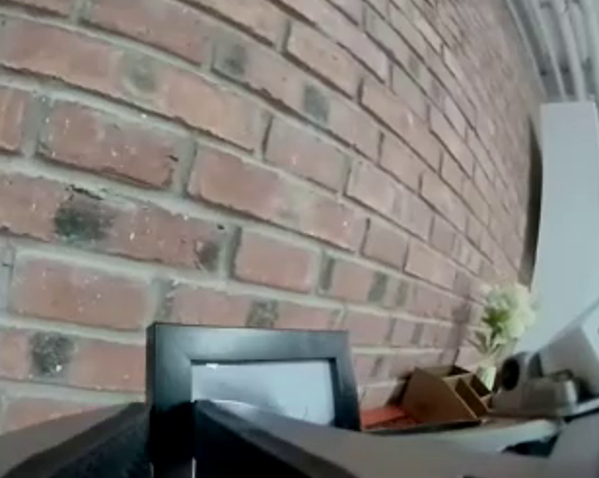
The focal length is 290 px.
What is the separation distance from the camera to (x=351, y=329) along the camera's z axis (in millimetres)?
392

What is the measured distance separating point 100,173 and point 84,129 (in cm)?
3.5

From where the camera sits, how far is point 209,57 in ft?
0.751

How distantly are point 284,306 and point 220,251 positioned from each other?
98mm

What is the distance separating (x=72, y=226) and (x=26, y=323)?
0.082m

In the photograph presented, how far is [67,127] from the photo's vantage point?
0.155 metres

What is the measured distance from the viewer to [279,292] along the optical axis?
0.299 meters

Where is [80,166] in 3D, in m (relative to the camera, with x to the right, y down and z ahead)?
(-0.146, -0.057, 0.164)

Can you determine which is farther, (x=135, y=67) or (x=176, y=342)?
(x=135, y=67)

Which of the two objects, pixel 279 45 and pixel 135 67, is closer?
pixel 135 67

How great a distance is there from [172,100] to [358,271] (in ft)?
0.944

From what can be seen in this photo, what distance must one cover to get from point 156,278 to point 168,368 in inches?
5.13

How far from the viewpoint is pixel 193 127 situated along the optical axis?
0.223 metres

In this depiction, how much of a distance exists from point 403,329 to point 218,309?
1.164ft

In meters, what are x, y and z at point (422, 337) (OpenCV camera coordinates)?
(0.236, 0.173, 0.559)

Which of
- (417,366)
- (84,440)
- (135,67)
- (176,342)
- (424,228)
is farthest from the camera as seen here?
(417,366)

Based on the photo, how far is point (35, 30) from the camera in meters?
0.130

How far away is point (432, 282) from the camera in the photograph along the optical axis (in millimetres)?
550

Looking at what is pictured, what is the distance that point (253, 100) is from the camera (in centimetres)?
26.2

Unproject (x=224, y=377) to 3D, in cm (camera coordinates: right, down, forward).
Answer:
(-2.7, 5.6, 10.9)

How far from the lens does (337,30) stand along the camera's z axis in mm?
341

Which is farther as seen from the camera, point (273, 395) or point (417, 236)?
point (417, 236)

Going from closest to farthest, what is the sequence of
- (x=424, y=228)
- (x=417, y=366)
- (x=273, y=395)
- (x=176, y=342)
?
(x=176, y=342), (x=273, y=395), (x=424, y=228), (x=417, y=366)
